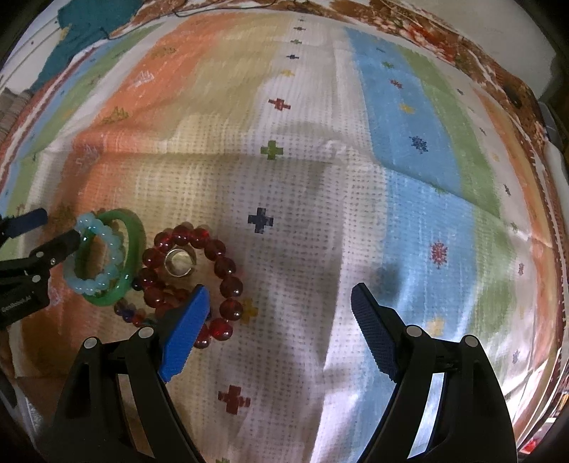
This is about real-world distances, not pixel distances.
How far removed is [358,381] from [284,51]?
34.6cm

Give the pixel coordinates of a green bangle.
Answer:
(137, 231)

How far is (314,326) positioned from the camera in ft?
0.394

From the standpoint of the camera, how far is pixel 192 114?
164mm

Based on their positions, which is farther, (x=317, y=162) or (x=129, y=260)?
(x=317, y=162)

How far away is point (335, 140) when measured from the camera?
153 millimetres

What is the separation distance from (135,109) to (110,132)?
0.120ft

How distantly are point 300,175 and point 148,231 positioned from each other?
114 millimetres

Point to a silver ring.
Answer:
[177, 263]

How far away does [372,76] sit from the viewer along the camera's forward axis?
0.211 m

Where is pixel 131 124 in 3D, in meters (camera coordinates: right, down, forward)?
(-0.153, -0.108, 0.159)

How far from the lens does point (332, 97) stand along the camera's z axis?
183 mm

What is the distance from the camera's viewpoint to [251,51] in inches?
8.10

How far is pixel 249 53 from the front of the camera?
8.03 inches

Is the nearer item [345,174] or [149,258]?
[149,258]

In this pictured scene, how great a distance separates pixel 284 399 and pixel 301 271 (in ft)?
0.266

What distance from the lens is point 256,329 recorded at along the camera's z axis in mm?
118

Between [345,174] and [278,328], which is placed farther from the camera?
[345,174]

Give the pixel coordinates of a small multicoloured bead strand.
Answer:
[130, 313]

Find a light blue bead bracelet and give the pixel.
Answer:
(106, 281)

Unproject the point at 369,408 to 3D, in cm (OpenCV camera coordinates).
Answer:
(5.9, 12.0, 10.5)

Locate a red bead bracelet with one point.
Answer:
(227, 285)
